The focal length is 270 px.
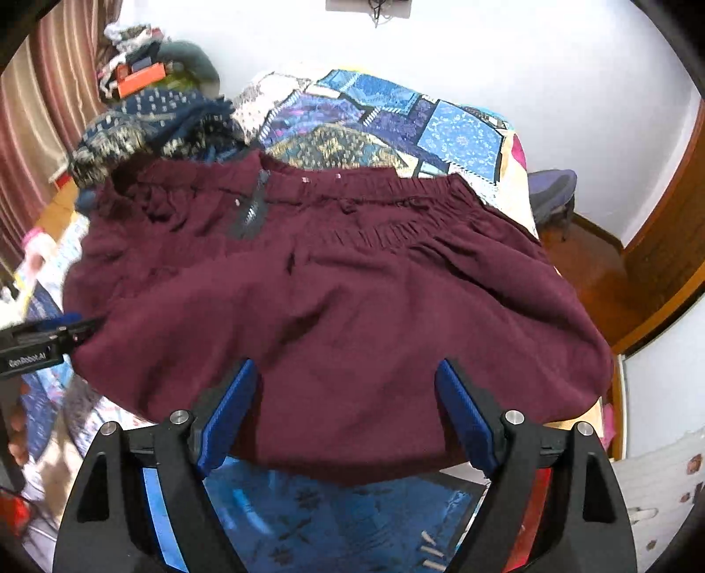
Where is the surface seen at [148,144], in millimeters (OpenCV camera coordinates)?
(-216, -163, 211)

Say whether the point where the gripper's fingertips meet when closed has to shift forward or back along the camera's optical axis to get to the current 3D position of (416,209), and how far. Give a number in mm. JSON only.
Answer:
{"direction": "forward", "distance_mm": 94}

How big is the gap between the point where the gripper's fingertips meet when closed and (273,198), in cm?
18.4

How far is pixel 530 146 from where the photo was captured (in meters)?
1.08

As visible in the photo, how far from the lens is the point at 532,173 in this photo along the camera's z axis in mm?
1092

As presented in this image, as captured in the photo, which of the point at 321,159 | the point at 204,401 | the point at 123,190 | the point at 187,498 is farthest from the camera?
the point at 321,159

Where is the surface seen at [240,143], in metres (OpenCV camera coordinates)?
(-0.176, -0.256, 0.394)

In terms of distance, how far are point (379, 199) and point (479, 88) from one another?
1351mm

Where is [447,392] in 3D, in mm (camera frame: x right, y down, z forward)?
(41, 39, 95)

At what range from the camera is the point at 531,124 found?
3.217ft

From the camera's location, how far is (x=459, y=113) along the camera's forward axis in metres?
0.54

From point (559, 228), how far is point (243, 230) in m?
1.71

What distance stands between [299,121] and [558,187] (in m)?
1.27

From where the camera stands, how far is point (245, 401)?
0.302ft

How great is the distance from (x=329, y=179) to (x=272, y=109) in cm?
40.9

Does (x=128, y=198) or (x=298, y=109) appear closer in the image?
(x=128, y=198)

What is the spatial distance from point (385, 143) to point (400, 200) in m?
0.18

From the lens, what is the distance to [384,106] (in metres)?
0.54

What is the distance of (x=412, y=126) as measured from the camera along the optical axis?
1.716 ft

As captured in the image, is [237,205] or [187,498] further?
[237,205]

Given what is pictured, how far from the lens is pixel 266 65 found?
1.09m

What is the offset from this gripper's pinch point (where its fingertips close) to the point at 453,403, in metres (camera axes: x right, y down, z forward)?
(0.040, 0.005, -0.040)

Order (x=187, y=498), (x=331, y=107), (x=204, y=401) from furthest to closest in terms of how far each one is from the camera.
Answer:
(x=331, y=107) → (x=204, y=401) → (x=187, y=498)

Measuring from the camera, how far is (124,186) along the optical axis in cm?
21.3

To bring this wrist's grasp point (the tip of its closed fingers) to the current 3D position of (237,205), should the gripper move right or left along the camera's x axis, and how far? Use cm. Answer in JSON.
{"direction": "left", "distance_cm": 10.4}

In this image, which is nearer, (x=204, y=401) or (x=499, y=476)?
(x=499, y=476)

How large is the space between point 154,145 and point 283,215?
18.6 cm
